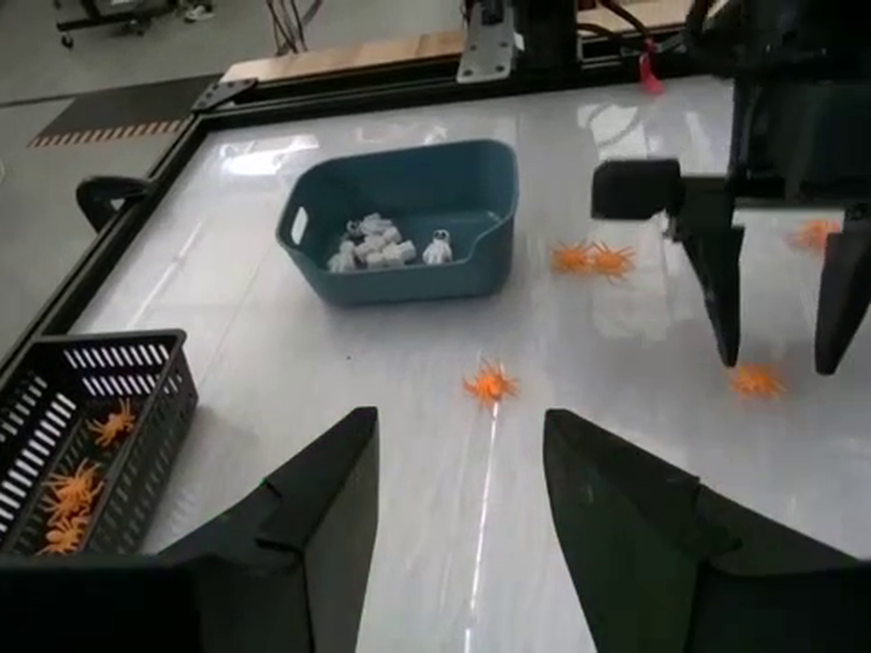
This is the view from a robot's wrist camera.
Your fingertips get to the spider seen at x=104, y=441 if you move the hand 200 millimeters to the left, 131 millimeters down and 219 millimeters forward.
The fingertips would draw even with the blue-grey bin seen at x=438, y=187 after a forward move of 341 millimeters.
In the eye-in-hand camera, the up/down gap between the gripper's aim and the blue-grey bin seen at x=438, y=187 is 8 millimeters up.
